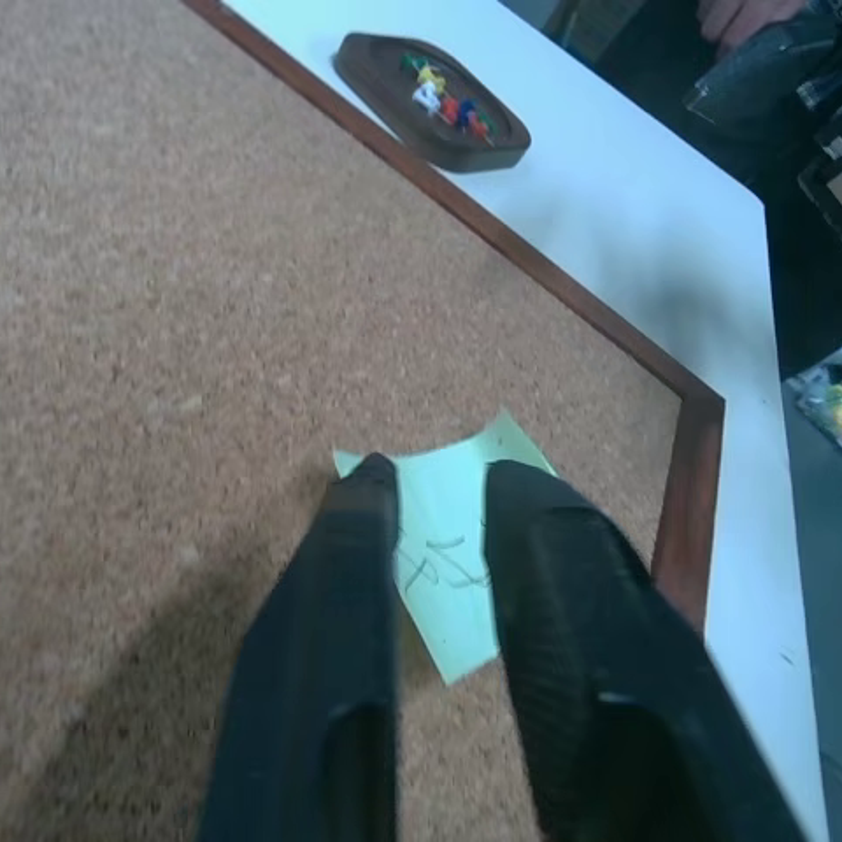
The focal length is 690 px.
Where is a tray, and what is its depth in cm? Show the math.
Position in the image: (381, 90)
Opposite edges: (357, 32), (501, 167)
Apparent size = sqrt((501 - 357)^2 + (167 - 32)^2) = 197 px
True size ≈ 9.7 cm
Distance = focal length * true size / apparent size = 690 * 9.7 / 197 = 34.0 cm
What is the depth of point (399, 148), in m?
0.281
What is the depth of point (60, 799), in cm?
9.7
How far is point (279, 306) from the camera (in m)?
0.184
